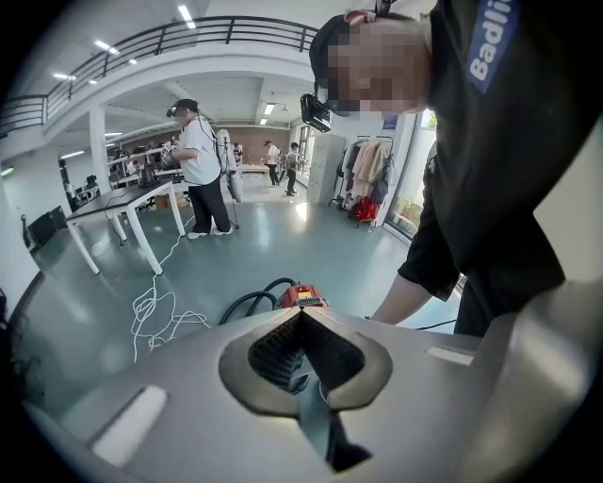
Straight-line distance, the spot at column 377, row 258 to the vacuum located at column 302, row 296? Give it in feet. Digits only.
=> 4.9
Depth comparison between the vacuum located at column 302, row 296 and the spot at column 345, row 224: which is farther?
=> spot at column 345, row 224
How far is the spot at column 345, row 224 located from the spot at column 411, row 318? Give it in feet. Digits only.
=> 5.7
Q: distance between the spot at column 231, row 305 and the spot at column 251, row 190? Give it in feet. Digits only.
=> 12.7
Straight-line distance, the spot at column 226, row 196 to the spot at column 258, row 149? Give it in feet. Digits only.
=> 13.1
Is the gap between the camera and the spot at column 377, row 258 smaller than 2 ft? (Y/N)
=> N
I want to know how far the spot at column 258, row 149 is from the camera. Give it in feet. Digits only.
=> 19.2
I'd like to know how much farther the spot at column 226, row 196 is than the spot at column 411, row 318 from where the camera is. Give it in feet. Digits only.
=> 7.5
